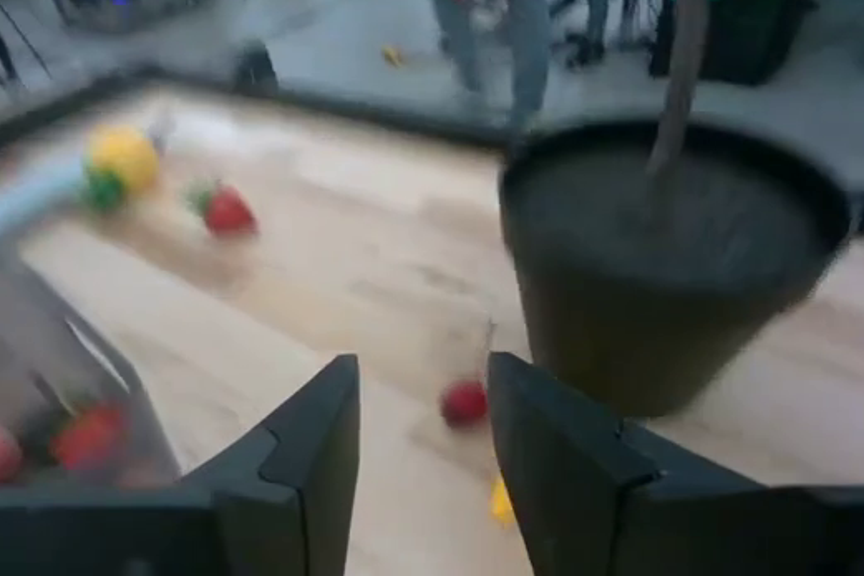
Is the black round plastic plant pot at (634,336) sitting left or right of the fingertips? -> right
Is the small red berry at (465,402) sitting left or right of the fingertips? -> right
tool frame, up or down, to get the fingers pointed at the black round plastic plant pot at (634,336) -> down
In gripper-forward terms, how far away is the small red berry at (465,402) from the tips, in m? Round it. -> about 0.11 meters
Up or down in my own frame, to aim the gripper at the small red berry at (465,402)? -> down
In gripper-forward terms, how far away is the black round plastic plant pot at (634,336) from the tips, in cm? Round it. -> about 8 centimeters
